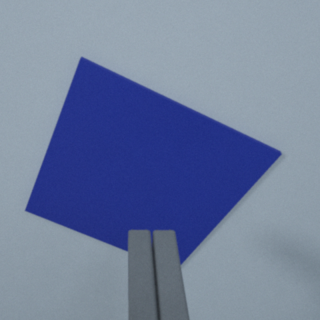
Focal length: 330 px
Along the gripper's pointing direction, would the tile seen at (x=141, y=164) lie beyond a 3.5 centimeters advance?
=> yes
